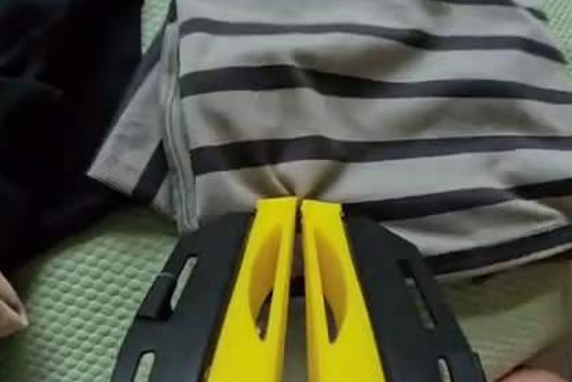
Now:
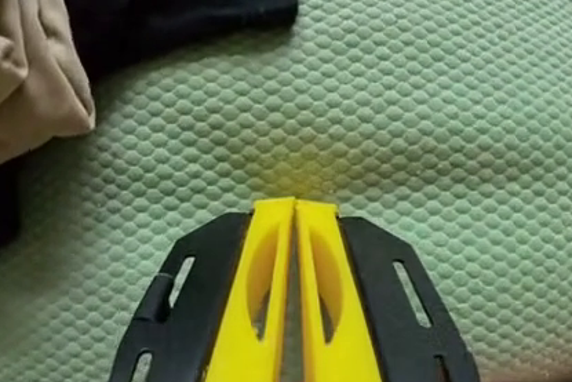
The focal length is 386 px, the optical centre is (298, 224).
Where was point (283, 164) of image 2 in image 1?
hidden
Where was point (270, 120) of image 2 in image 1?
hidden
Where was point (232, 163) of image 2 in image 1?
hidden
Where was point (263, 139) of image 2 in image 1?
hidden
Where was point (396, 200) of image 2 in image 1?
hidden
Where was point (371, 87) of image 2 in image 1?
hidden
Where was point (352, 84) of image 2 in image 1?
hidden
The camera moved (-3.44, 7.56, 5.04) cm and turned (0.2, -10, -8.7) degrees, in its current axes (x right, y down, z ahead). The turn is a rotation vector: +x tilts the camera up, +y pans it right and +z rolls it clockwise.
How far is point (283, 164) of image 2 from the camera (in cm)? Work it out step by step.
Match in image 1: hidden, so can't triangulate
Estimated depth ~ 16.5 cm
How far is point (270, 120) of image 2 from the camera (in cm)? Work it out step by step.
Match in image 1: hidden, so can't triangulate
Estimated depth ~ 16.2 cm
